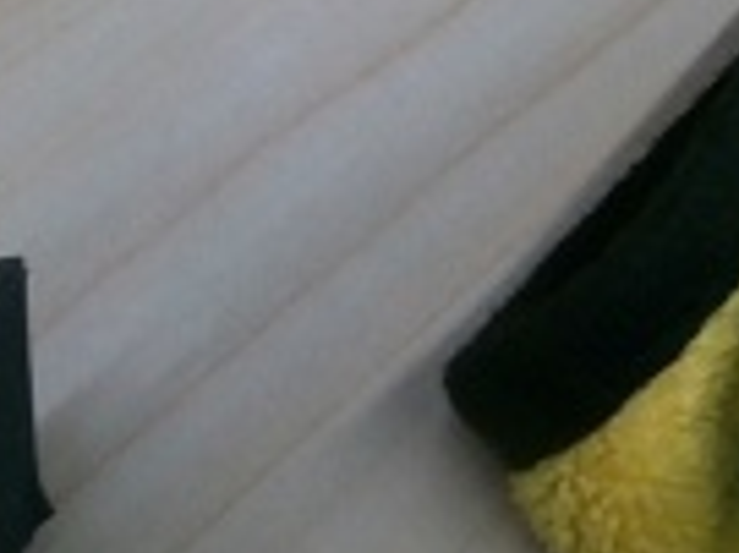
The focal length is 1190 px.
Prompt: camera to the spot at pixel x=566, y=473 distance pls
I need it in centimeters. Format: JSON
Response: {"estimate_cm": 10.4}

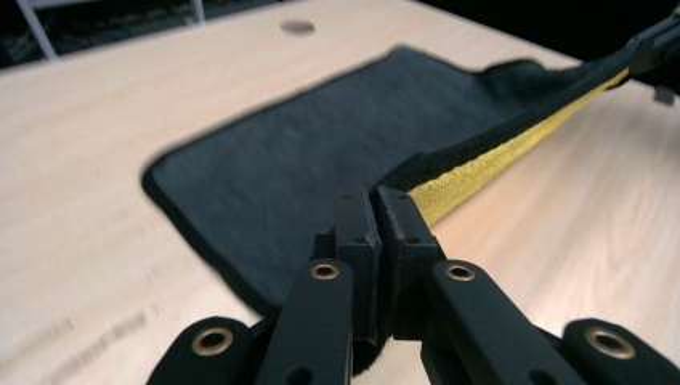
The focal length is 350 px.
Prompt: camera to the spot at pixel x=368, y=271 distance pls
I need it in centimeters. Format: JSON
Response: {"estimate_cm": 8.0}

